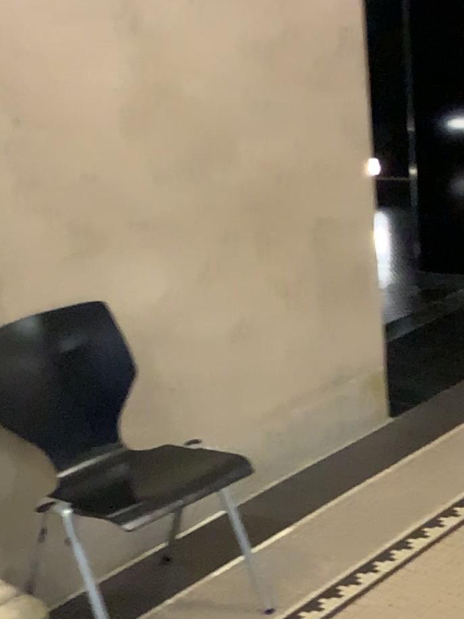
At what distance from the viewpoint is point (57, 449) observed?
9.24 feet

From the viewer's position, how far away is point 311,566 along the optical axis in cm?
301

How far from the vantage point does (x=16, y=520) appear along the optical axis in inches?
110

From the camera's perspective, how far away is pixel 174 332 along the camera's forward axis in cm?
323

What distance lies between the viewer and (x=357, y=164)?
3748 millimetres

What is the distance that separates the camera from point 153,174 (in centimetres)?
310

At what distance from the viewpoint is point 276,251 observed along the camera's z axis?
3.51m

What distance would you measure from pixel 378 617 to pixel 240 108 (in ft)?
5.10

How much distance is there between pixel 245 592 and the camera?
291 centimetres

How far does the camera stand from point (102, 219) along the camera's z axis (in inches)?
117

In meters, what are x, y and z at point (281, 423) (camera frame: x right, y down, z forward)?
(0.17, 0.38, 3.62)

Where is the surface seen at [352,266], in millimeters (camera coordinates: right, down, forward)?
(418, -149, 3791)

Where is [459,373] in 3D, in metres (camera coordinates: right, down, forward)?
(0.94, 0.26, 4.50)
